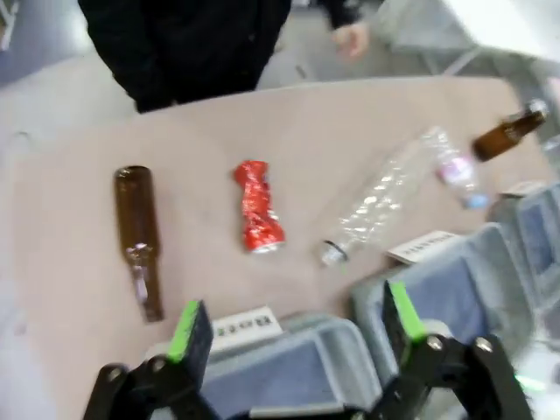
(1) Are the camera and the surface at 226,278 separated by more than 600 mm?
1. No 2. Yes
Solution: 1
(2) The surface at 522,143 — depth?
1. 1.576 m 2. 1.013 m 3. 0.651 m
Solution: 3
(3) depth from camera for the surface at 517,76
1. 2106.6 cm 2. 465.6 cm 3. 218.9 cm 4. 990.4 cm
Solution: 3
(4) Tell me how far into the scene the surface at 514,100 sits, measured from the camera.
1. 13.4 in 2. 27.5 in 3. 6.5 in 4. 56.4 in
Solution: 2
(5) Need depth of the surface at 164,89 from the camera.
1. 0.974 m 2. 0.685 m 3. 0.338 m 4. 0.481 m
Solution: 4
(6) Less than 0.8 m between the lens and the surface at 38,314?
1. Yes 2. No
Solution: 1
